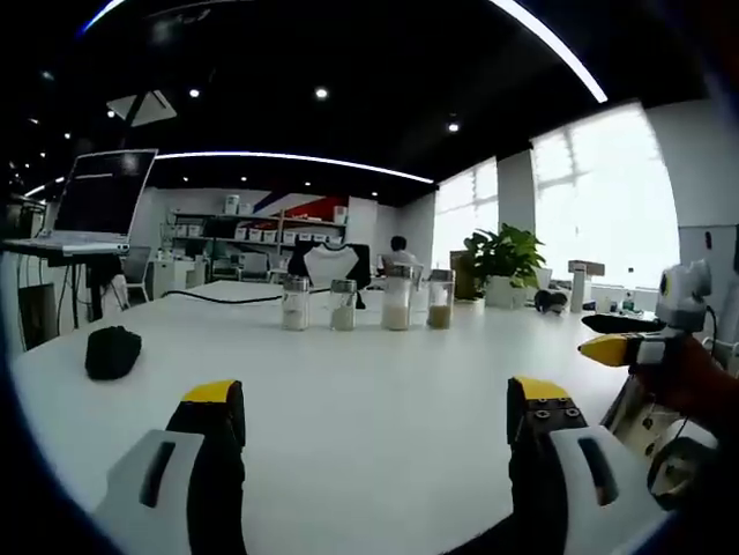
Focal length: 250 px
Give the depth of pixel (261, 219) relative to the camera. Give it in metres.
4.771 m
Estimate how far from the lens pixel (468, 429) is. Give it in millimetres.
147 mm
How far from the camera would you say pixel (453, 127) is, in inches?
94.3 in
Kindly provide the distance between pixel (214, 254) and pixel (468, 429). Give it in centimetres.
388.4 cm
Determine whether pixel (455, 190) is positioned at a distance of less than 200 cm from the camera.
no
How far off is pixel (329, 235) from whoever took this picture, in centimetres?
520.3 cm
